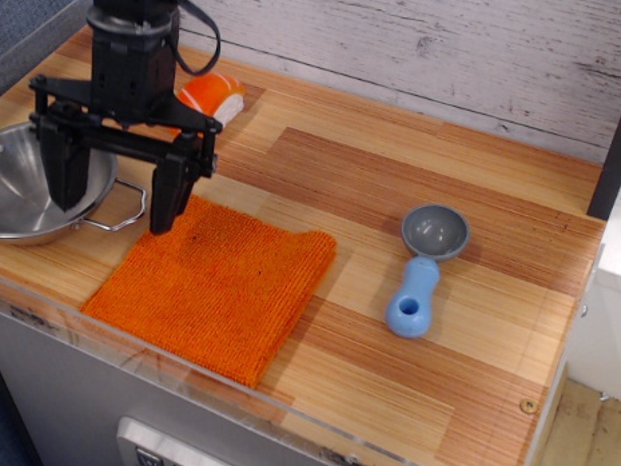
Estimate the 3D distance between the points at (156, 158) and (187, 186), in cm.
3.3
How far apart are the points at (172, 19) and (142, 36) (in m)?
0.038
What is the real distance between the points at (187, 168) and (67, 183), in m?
0.069
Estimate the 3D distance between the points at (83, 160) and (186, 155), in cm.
7.4
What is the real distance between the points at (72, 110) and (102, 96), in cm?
3.3
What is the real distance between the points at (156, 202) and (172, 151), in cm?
3.0
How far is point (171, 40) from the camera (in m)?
0.412
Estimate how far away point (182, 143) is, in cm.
40.5
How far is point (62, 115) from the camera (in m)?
0.415
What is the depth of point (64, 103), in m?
0.421
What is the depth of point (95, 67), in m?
0.390
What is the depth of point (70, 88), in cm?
41.1
